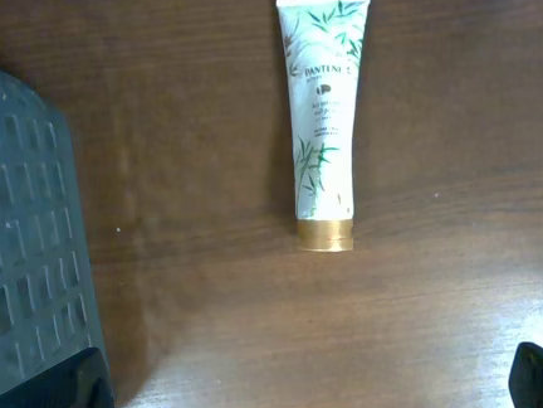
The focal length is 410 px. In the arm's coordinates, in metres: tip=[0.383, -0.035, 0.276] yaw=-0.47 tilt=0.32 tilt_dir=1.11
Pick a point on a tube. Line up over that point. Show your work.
Tube: at (321, 19)
Where the gripper would land: (313, 226)
Gap right in the picture: about 0.005 m
Gap up in the picture: about 0.167 m
Picture right, in the arm's axes = (cos(yaw), sin(yaw)) = (cos(-0.47), sin(-0.47)) = (0.892, -0.453)
Picture up, in the arm's axes = (-sin(yaw), cos(yaw)) = (0.453, 0.892)
Move = gap right * picture right + gap up * picture up = 0.005 * (0.892, -0.453) + 0.167 * (0.453, 0.892) = (0.080, 0.147) m
Goal = tip + move = (0.383, -0.035) + (0.080, 0.147) = (0.463, 0.112) m
Distance to move = sqrt(0.080^2 + 0.147^2) = 0.167 m
Lined up to begin with (within 0.02 m)? 0.167 >= 0.02, so no
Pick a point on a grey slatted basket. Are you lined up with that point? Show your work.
Grey slatted basket: at (3, 304)
Where the gripper would land: (313, 226)
Gap right in the picture: about -0.186 m
Gap up in the picture: about -0.035 m
Picture right, in the arm's axes = (cos(yaw), sin(yaw)) = (cos(-0.47), sin(-0.47)) = (0.892, -0.453)
Picture up, in the arm's axes = (-sin(yaw), cos(yaw)) = (0.453, 0.892)
Move = gap right * picture right + gap up * picture up = -0.186 * (0.892, -0.453) + (-0.035) * (0.453, 0.892) = (-0.182, 0.053) m
Goal = tip + move = (0.383, -0.035) + (-0.182, 0.053) = (0.201, 0.018) m
Distance to move = sqrt((-0.182)^2 + 0.053^2) = 0.190 m
Lined up (within 0.02 m)? 0.190 >= 0.02, so no
